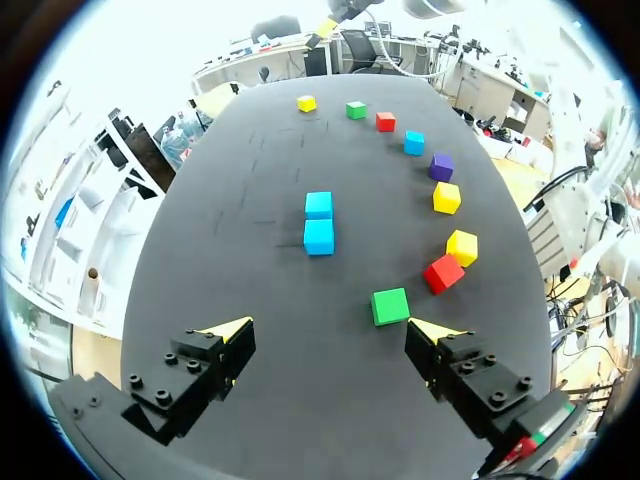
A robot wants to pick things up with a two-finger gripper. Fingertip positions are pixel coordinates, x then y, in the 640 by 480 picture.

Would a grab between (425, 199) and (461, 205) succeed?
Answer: Yes

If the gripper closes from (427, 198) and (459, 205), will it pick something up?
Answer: Yes

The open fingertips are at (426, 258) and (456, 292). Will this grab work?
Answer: Yes

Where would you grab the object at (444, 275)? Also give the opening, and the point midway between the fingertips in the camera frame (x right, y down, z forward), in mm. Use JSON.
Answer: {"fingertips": [[423, 259], [457, 292]], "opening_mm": 58, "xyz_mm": [126, 36, 213]}

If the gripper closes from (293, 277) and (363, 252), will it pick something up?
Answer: No

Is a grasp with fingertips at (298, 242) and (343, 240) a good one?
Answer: Yes

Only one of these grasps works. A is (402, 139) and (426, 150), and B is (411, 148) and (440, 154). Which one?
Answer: A

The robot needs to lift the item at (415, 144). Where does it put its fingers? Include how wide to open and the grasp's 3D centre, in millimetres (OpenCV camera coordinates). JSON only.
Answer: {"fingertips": [[397, 144], [426, 150]], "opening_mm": 53, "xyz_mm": [145, -170, 320]}

